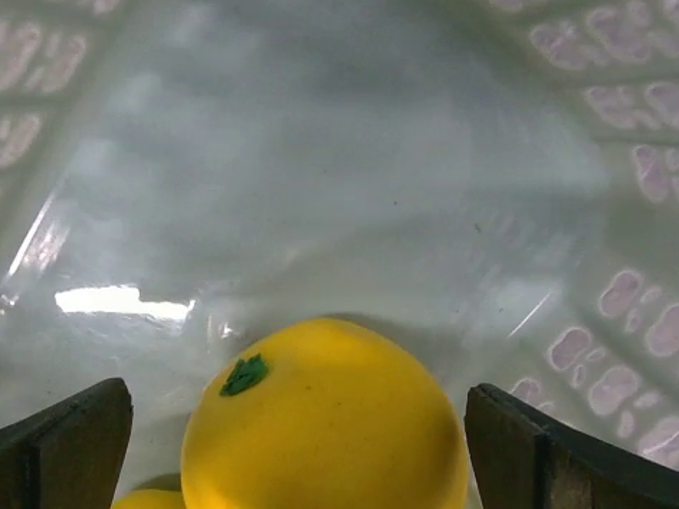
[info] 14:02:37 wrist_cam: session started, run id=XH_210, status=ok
How far away from the fingertips is the round yellow fruit @ (322, 472) (cm)? Return JSON.
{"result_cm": 2.6}
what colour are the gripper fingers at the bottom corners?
they're black.
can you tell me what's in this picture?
a round yellow fruit with a small green mark sits on a shiny pale surface with patterned sides, between two dark gripper fingers, with a bit of something else yellow beside it.
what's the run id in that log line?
the run id is XH_210.
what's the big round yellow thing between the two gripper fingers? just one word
fruit
